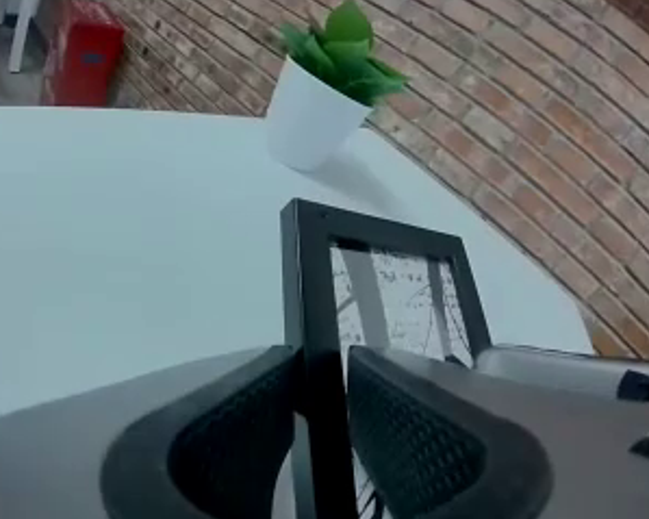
> What is the Euclidean distance between the surface at column 98, row 342 and the pot at column 322, row 105? Give it in centimetres. Roughly is fine.
25 cm
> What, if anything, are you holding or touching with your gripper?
My fingers are gripping the edge of a black frame.
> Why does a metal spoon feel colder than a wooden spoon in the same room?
Metal conducts heat away from your hand faster than wood does.
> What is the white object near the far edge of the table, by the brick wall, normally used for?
Holding a plant
> Work out whether the surface at column 98, row 342 or the surface at column 185, row 92 is the more distant one.
the surface at column 185, row 92
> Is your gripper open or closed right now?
It is mostly closed, with only a narrow gap between the fingers.
> How far away does the pot at column 322, row 105 sit from the point where this was shot? Give it in centimetres. Roughly is fine.
28 cm
